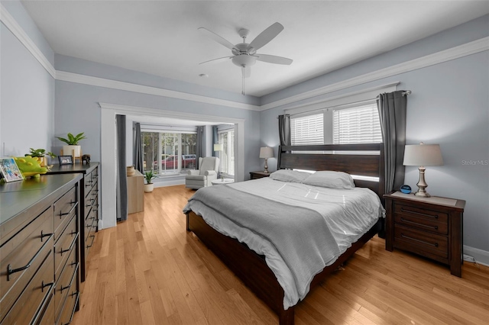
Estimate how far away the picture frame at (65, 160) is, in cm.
257.8
